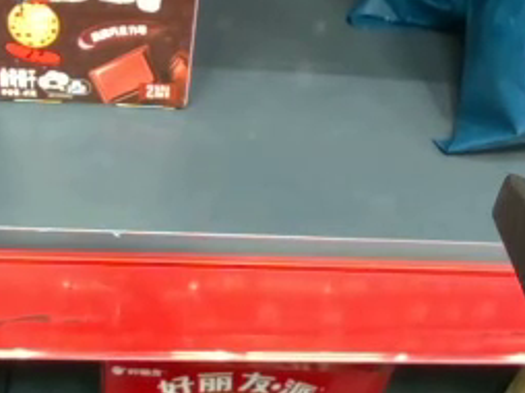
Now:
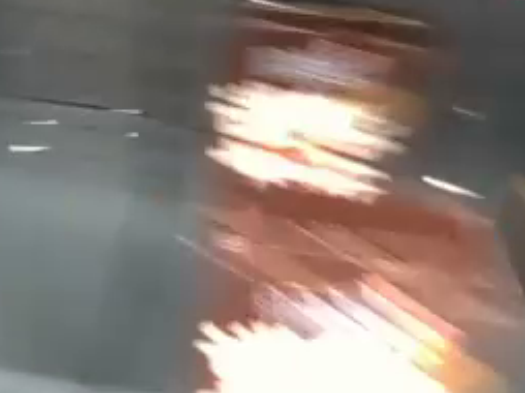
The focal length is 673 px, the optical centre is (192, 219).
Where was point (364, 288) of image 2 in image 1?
out of view
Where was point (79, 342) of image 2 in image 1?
out of view
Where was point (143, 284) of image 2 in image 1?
out of view
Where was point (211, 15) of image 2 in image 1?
out of view
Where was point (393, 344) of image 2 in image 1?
out of view
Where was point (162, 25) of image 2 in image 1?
out of view
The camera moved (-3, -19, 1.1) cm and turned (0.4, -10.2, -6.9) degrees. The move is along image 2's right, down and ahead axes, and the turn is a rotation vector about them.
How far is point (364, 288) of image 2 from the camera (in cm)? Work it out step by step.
Match in image 1: out of view, so can't triangulate
Estimated depth ≈ 20.9 cm
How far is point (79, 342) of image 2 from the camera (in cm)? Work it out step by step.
Match in image 1: out of view, so can't triangulate
Estimated depth ≈ 38.0 cm
